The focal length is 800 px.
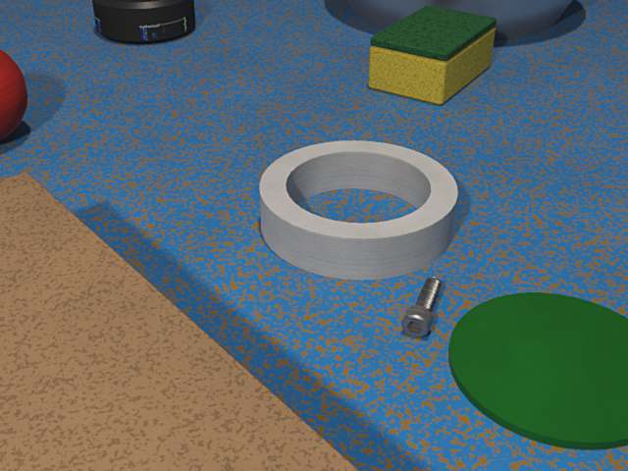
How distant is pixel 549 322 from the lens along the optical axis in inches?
14.03

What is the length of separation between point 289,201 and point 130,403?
0.183 meters

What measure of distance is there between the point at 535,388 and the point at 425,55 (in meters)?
0.294

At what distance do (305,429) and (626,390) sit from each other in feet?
0.511

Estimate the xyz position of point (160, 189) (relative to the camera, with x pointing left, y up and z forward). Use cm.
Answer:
(8.9, 2.6, 46.2)

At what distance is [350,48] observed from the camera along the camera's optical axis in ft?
2.162

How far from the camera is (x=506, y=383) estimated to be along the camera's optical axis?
32.4 centimetres

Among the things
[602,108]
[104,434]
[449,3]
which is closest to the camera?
[104,434]

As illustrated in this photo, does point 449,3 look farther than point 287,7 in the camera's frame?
No

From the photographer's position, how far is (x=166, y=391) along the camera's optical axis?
24.5 centimetres

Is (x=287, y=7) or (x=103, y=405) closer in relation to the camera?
(x=103, y=405)

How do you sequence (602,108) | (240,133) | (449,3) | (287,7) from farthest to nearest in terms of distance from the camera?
(287,7)
(449,3)
(602,108)
(240,133)

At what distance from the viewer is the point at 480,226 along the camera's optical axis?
43.1 cm

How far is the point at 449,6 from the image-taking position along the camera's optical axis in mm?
641

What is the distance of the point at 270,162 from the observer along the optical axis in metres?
0.491

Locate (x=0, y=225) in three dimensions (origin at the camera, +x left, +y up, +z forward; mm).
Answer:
(127, 4, 324)

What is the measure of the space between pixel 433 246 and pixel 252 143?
0.165 m

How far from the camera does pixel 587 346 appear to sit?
343 millimetres

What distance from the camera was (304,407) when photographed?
0.317m

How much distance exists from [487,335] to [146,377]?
0.162m

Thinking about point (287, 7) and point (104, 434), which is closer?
point (104, 434)

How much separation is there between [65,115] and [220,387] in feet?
1.170

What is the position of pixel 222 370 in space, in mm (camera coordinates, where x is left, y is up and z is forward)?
(29, -43, 253)
